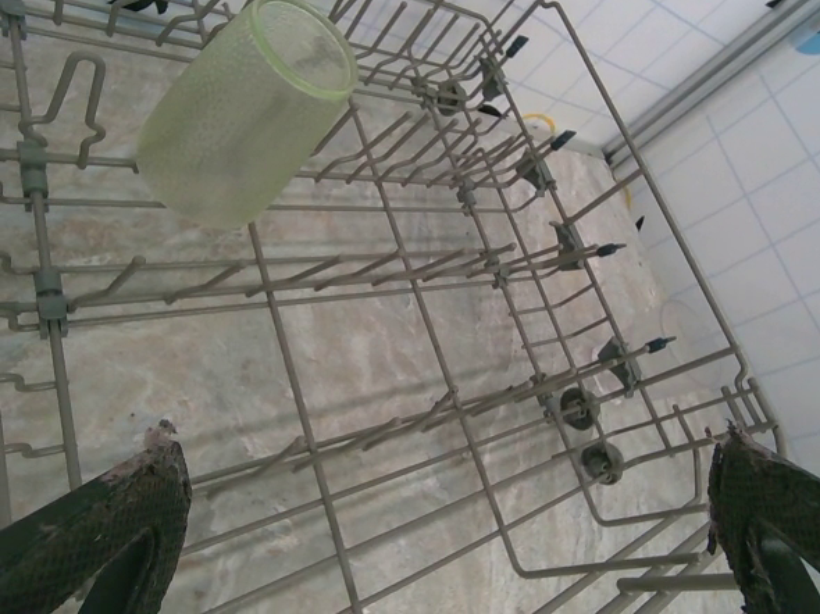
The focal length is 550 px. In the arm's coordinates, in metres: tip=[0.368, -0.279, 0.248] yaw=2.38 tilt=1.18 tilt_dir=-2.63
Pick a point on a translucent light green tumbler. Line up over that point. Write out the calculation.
Translucent light green tumbler: pixel (255, 103)
Going straight down, the gripper lands at: (157, 585)
Error right in the picture ~ -0.036 m (as if seen from straight overhead; perspective puts the point's pixel right of the landing spot)
Error up in the picture ~ 0.180 m
Picture right, in the arm's axes = (cos(yaw), sin(yaw)) = (cos(2.38), sin(2.38)) = (-0.724, 0.690)
Picture up, in the arm's axes = (-sin(yaw), cos(yaw)) = (-0.690, -0.724)
Move = error right * picture right + error up * picture up = -0.036 * (-0.724, 0.690) + 0.180 * (-0.690, -0.724) = (-0.098, -0.155) m
New position = tip + move = (0.368, -0.279) + (-0.098, -0.155) = (0.270, -0.434) m
Distance to move = sqrt((-0.098)**2 + (-0.155)**2) = 0.183 m
Already lined up (within 0.02 m)? 0.183 >= 0.02, so no
